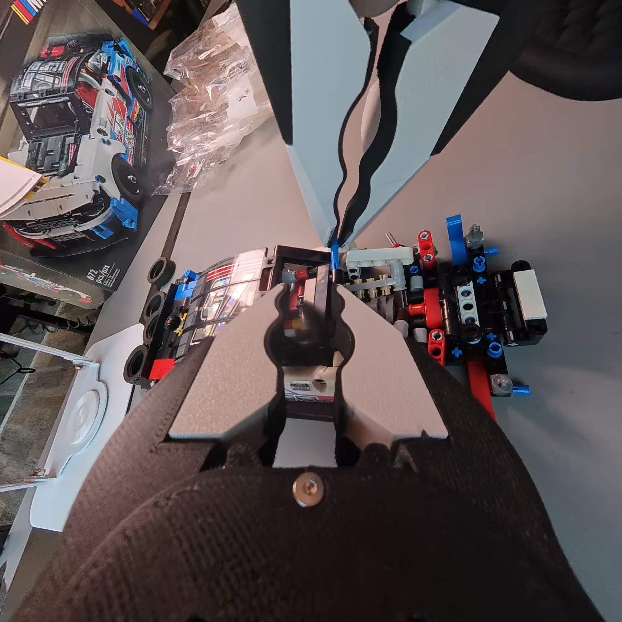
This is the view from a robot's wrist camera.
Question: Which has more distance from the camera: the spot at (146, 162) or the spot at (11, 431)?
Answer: the spot at (11, 431)

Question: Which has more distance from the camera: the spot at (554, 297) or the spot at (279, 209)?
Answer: the spot at (279, 209)

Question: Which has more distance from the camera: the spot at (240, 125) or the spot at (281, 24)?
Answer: the spot at (240, 125)

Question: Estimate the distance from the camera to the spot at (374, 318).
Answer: roughly 10.5 cm

